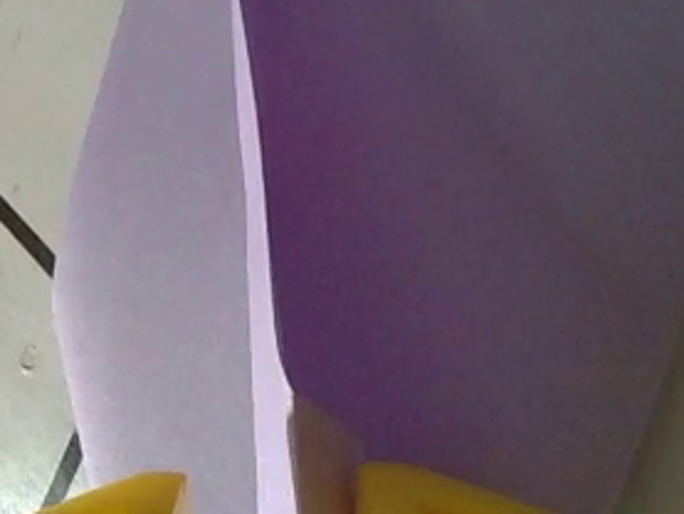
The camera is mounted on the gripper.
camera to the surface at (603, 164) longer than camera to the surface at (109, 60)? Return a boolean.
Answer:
false
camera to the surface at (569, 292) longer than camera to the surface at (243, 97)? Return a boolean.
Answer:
false
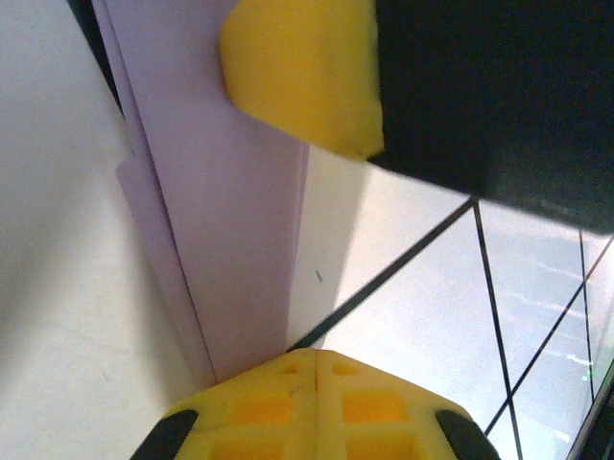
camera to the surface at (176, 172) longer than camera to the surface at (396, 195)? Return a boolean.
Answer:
false
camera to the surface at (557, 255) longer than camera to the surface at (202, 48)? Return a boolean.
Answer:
true
